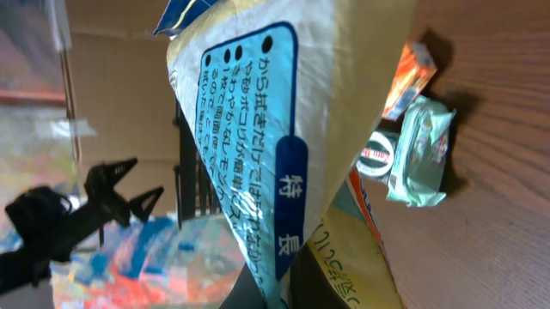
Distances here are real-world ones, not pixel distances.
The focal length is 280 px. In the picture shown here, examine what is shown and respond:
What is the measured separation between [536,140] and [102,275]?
4.261 feet

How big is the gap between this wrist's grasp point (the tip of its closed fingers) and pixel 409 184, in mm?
230

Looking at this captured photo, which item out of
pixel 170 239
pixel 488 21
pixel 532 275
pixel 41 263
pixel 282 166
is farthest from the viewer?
pixel 170 239

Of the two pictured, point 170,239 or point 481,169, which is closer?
point 481,169

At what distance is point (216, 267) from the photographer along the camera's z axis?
115.5 centimetres

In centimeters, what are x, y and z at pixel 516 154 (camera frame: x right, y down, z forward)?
(19.6, 0.1, 22.2)

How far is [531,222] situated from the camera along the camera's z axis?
212 millimetres

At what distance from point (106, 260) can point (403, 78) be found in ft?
3.873

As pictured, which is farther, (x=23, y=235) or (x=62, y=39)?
(x=62, y=39)

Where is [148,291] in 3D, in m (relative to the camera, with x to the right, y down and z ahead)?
(-0.502, 0.559, 1.117)

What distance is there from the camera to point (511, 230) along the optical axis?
22.4 centimetres

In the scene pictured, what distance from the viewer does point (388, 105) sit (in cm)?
31.5

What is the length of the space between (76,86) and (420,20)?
0.909 meters

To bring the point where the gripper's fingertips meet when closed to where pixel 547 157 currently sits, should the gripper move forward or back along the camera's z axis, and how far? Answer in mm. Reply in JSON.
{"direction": "forward", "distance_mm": 107}

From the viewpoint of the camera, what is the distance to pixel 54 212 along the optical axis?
0.487m

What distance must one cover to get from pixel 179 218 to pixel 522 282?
0.544 m

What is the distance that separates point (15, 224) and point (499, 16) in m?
0.712

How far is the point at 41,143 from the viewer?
2.785 feet

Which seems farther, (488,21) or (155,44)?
(155,44)

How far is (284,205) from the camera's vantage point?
67mm

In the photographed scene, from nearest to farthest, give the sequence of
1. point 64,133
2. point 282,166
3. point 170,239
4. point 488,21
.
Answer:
point 282,166 → point 488,21 → point 64,133 → point 170,239

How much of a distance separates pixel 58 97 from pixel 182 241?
0.642 metres

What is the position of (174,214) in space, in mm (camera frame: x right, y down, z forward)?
(-361, 226, 1030)

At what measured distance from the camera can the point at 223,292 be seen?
1202 mm

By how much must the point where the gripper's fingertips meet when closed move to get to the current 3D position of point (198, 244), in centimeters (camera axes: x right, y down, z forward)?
(-29.5, 32.6, 100.8)

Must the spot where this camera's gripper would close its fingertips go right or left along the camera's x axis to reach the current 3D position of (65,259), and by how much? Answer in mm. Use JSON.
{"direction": "left", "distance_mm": 361}

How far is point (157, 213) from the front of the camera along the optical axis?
3.308 ft
